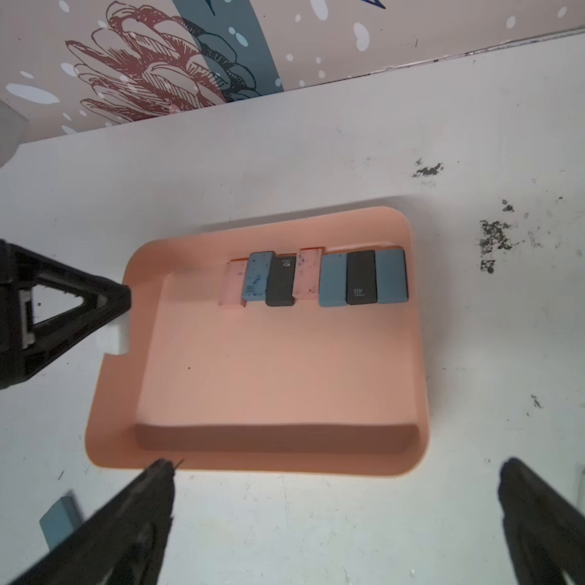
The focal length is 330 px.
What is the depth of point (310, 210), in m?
0.339
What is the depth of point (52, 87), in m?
0.464
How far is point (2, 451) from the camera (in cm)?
32.6
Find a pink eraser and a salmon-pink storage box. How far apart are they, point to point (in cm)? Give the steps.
Pink eraser: pixel (308, 257), depth ≈ 30.7 cm
Salmon-pink storage box: pixel (256, 386), depth ≈ 28.5 cm
Gap in the image plane ≈ 11.5 cm
Depth gap = 30.7 − 28.5 = 2.2 cm
Total distance = √(gap in the image plane² + depth gap²) = √(11.5² + 2.2²) = 11.7 cm
